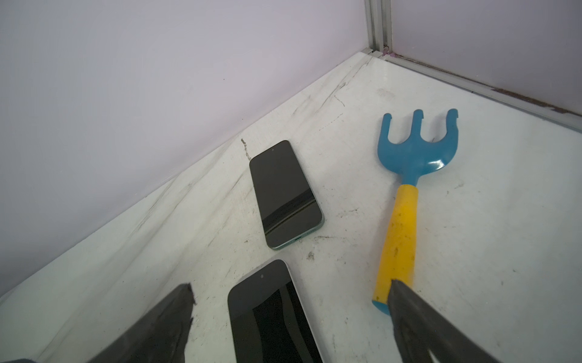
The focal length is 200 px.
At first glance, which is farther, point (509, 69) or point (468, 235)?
point (509, 69)

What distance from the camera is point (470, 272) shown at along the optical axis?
154mm

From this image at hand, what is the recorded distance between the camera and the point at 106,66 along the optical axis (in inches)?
11.70

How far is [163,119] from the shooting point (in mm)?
367

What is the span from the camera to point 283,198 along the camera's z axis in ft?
0.84

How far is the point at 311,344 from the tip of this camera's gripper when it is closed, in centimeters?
10.1

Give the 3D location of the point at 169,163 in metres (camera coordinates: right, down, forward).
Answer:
(-0.241, -0.026, 0.417)

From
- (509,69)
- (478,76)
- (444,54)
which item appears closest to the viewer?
(509,69)

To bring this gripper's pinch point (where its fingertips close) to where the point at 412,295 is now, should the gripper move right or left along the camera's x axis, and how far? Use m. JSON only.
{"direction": "right", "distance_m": 0.048}

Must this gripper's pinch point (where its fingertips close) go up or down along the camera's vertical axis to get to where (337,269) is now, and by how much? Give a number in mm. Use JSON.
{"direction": "down", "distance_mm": 31}

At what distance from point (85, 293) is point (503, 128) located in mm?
580

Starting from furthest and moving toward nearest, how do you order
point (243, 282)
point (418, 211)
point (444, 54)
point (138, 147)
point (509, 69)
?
point (138, 147) > point (444, 54) > point (509, 69) > point (243, 282) > point (418, 211)

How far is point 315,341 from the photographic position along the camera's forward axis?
16.2cm

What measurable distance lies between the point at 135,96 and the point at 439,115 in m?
0.44

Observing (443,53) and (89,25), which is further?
(443,53)

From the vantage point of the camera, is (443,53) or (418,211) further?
(443,53)

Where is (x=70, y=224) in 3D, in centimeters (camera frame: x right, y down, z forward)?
(-44.0, 9.1, 41.2)

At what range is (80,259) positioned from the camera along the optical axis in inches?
14.47

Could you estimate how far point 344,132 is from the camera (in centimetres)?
28.9

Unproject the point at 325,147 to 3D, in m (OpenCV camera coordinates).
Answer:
(0.054, -0.039, 0.289)

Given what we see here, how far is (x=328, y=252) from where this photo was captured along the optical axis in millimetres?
205

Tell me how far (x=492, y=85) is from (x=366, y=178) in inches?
9.56

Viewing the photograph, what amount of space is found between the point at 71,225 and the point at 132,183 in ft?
0.49

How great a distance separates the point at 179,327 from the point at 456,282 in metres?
0.19

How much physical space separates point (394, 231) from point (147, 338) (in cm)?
17.1

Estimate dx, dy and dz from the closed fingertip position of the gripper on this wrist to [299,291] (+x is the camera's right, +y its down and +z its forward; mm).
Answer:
(11, 52, 101)

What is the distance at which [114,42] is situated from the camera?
0.940ft
